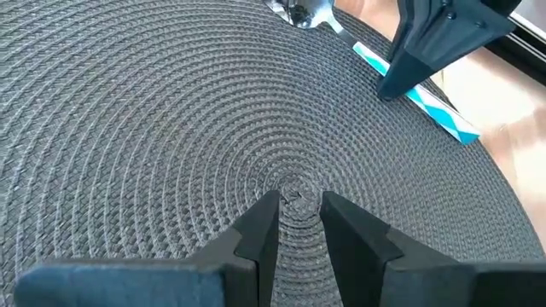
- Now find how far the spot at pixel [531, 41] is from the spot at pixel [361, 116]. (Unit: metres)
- roughly 0.330 metres
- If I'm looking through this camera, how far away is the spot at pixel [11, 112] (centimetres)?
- roughly 11.7 centimetres
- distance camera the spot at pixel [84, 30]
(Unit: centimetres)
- roughly 14.5 centimetres
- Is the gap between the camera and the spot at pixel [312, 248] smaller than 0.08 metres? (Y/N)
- N
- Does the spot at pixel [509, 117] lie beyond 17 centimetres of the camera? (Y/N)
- Y
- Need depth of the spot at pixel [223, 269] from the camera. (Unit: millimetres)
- roughly 34 millimetres
